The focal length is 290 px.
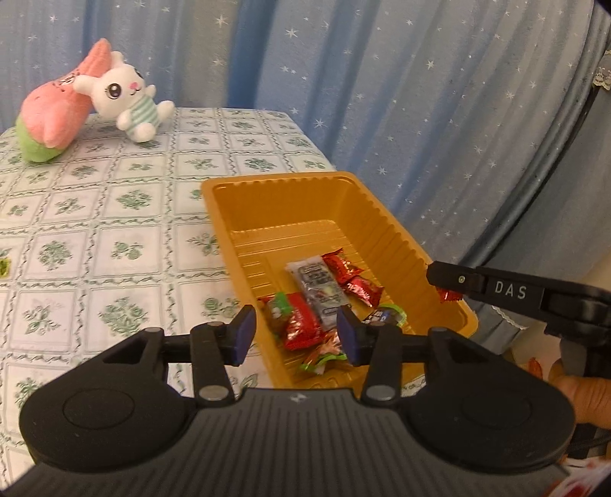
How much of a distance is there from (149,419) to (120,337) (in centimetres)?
21.4

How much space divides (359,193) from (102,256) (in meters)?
0.325

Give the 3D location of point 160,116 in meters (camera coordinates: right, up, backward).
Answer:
(-0.252, 0.230, -0.445)

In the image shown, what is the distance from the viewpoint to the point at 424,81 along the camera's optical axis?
0.635 metres

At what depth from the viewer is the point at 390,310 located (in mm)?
252

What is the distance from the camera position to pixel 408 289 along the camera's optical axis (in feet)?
0.995

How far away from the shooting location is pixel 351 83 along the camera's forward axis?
0.694 metres

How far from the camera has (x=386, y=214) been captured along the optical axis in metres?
0.335

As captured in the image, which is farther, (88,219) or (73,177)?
(73,177)

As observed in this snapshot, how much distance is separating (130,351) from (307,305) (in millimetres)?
201

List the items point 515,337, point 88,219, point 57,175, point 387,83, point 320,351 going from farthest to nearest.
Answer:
1. point 515,337
2. point 387,83
3. point 57,175
4. point 88,219
5. point 320,351

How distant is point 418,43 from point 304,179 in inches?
23.25

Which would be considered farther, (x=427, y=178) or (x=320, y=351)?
(x=427, y=178)

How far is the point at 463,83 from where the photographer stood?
678 mm

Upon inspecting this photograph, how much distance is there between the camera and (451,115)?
0.778m

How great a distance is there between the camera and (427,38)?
0.556 m

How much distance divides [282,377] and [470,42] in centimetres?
90.5

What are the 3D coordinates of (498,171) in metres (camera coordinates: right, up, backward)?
(0.753, 0.264, -0.854)

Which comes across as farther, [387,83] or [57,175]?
[387,83]

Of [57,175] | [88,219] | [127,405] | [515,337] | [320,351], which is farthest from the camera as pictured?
[515,337]

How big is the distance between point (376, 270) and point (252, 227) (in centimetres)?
16.0

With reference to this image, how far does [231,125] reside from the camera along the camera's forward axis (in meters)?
0.556

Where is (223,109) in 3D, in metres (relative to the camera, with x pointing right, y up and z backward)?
(-0.180, 0.321, -0.621)
